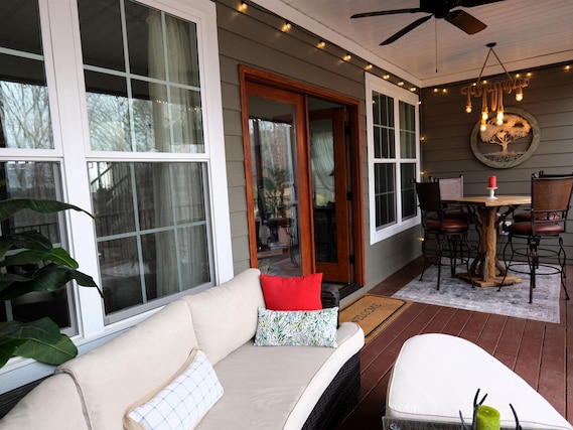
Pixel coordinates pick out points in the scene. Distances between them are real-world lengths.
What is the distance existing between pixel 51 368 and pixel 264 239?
1.95m

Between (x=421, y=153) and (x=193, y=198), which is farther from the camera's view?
(x=421, y=153)

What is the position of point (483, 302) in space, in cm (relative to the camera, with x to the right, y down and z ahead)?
(203, 90, 401)

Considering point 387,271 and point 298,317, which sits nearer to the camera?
point 298,317

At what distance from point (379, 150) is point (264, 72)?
2334 millimetres

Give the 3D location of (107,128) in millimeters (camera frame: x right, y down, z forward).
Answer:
(-944, -456, 1981)

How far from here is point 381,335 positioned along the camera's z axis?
10.9 ft

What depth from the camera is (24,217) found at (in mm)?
1701

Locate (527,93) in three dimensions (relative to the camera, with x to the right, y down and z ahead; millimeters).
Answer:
(3343, -1695, 5431)

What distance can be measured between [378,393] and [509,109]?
4810 mm

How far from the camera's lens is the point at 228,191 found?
8.78 ft

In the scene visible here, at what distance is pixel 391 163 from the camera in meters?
5.23

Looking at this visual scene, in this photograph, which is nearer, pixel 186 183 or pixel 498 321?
pixel 186 183

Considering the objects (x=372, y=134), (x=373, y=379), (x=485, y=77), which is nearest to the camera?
(x=373, y=379)

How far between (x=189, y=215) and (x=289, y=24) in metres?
1.90

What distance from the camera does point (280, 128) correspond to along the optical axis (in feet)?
11.5

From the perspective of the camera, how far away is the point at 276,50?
3106 mm

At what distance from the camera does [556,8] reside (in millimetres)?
3616

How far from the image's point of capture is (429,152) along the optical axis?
619 cm

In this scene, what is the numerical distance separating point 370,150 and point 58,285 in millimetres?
3897

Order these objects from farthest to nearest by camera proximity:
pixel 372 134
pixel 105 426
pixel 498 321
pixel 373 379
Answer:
pixel 372 134, pixel 498 321, pixel 373 379, pixel 105 426

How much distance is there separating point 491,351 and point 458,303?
1.10m

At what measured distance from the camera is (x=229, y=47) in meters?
2.66
